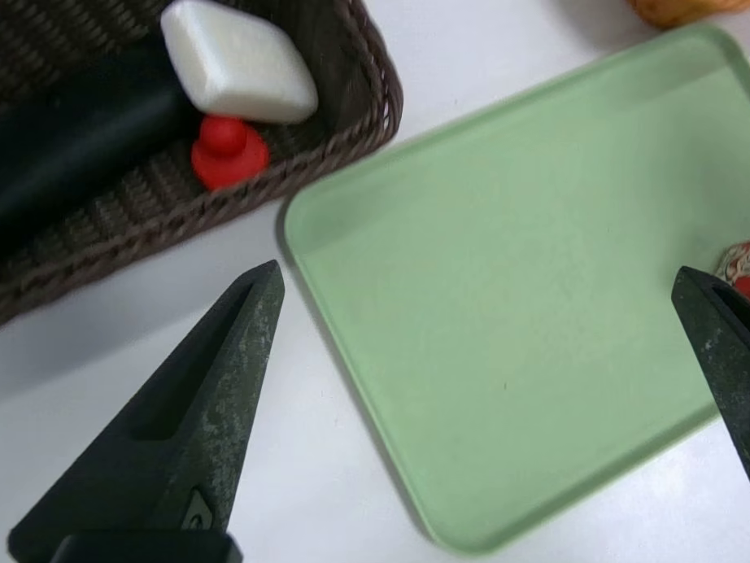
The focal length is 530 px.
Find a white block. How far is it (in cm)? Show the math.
Pixel: (239, 66)
Edges: (167, 50), (309, 72)
Size in the image = √((309 − 167)² + (72 − 50)²) = 144 px
Real size ≈ 8.6 cm
Distance = focal length × real size / size in the image = 530 × 8.6 / 144 = 31.7 cm
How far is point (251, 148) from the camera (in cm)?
32.4
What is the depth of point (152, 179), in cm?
34.3
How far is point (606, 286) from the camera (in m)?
0.38
